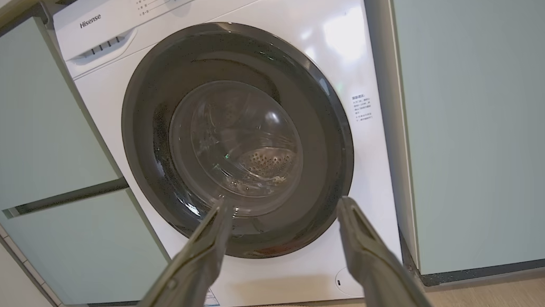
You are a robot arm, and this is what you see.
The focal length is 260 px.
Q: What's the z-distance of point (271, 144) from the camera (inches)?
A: Looking through the camera, point (271, 144) is about 21.2 inches away.
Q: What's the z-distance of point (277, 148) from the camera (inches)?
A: Looking through the camera, point (277, 148) is about 21.2 inches away.
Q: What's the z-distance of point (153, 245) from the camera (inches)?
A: Looking through the camera, point (153, 245) is about 28.0 inches away.
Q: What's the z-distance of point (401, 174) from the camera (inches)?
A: Looking through the camera, point (401, 174) is about 20.3 inches away.
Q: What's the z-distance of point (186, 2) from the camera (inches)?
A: Looking through the camera, point (186, 2) is about 18.0 inches away.
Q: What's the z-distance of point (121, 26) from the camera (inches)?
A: Looking through the camera, point (121, 26) is about 19.4 inches away.
